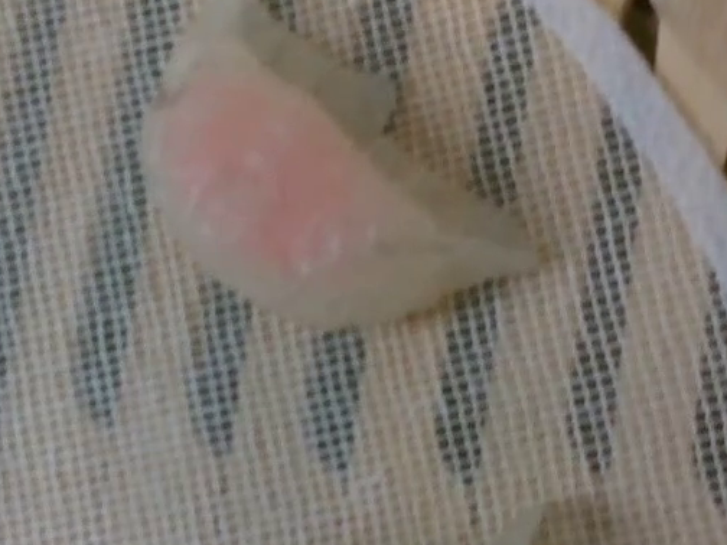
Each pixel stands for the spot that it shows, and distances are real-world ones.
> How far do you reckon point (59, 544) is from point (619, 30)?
~80 millimeters
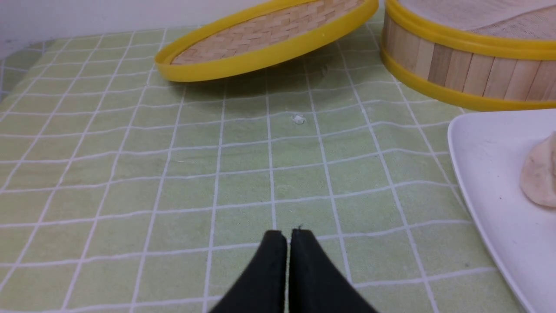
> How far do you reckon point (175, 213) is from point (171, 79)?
~152 millimeters
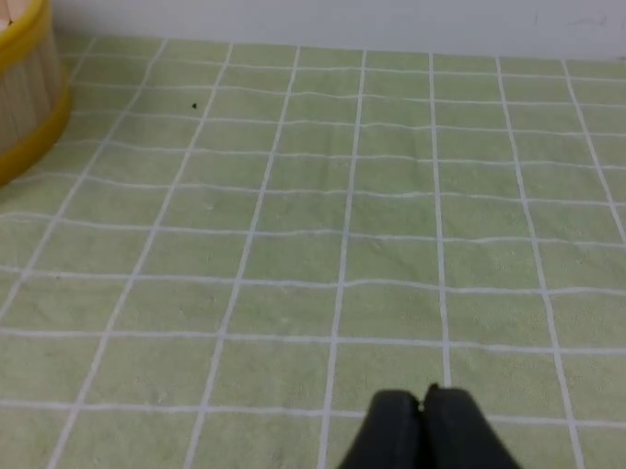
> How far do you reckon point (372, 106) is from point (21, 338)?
~268 millimeters
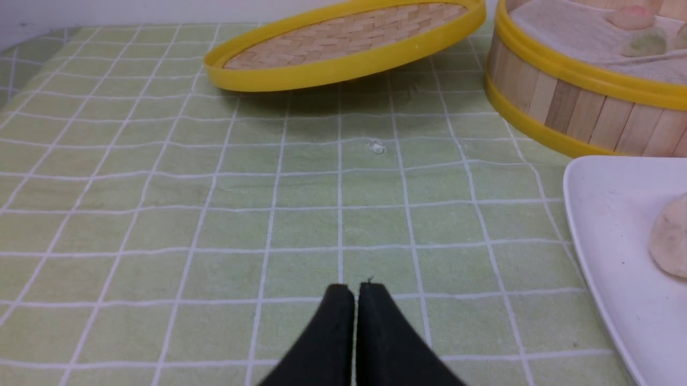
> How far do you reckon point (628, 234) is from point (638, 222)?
~14 millimeters
